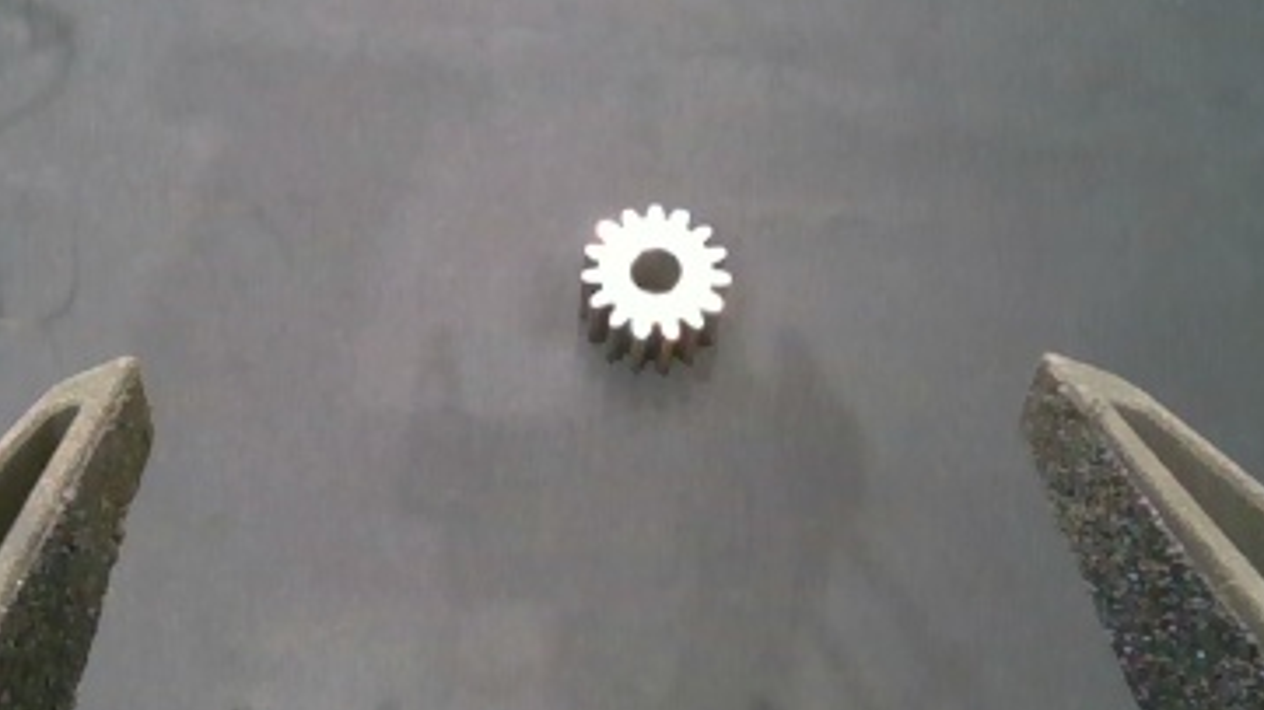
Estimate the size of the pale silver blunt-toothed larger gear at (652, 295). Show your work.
Real size: about 4.5 cm
Edge pixels: (641, 365), (667, 210)
Size in pixels = sqrt((667 - 641)^2 + (365 - 210)^2) = 157 px
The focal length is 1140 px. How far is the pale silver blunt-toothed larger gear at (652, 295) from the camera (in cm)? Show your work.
Depth = focal length * real size / size in pixels = 1140 * 4.5 / 157 = 32.7 cm
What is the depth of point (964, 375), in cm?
33.7
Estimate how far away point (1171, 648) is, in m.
0.098
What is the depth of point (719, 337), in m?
0.345
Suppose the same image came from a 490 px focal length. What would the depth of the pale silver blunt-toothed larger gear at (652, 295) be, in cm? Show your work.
Depth = focal length * real size / size in pixels = 490 * 4.5 / 157 = 14.0 cm
